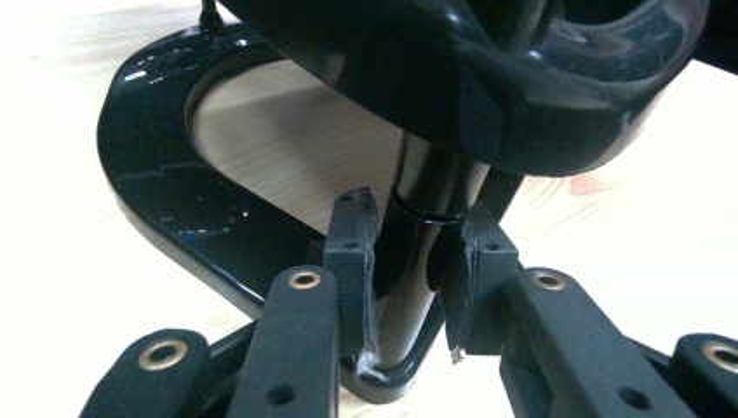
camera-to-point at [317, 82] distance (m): 0.265
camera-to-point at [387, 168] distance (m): 0.208
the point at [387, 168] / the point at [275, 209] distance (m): 0.075
